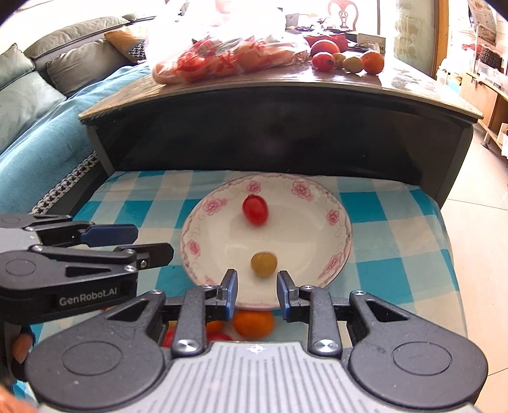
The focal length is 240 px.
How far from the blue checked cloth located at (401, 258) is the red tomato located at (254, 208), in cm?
17.7 cm
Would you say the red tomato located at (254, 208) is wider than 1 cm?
Yep
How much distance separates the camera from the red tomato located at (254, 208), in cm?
26.9 cm
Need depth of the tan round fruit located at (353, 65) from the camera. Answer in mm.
242 mm
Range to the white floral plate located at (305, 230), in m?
0.263 m
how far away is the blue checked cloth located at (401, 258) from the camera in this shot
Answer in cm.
22.4 cm
